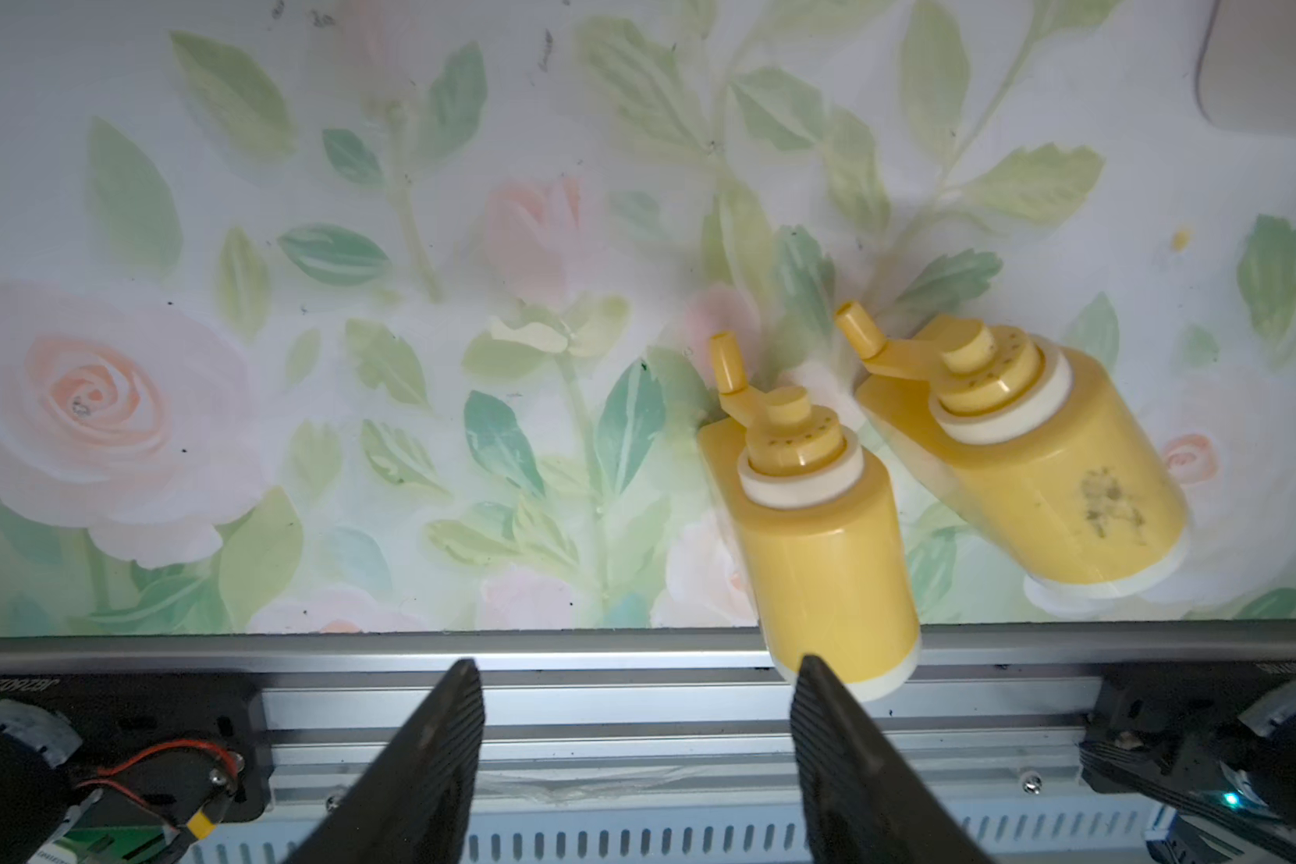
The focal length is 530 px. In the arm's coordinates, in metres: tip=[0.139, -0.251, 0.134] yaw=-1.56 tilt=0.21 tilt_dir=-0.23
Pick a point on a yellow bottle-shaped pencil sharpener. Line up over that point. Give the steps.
Yellow bottle-shaped pencil sharpener: pixel (807, 492)
Going straight down, the gripper lands at: (628, 439)
Offset right in the picture: about 0.046 m
Offset up in the picture: about 0.014 m (measured in the arm's xy plane; from this camera angle, the point appears below the landing spot)
Picture right, in the arm's axes = (cos(yaw), sin(yaw)) = (cos(-1.56), sin(-1.56)) = (0.011, -1.000)
Picture up, in the arm's axes = (-sin(yaw), cos(yaw)) = (1.000, 0.011)
Move = offset right * picture right + offset up * picture up = 0.046 * (0.011, -1.000) + 0.014 * (1.000, 0.011) = (0.015, -0.046) m
Target = tip + move = (0.139, -0.251) + (0.015, -0.046) = (0.154, -0.297) m
Distance to move = sqrt(0.015^2 + (-0.046)^2) = 0.048 m
Already lined up (within 0.02 m)? 0.048 >= 0.02, so no
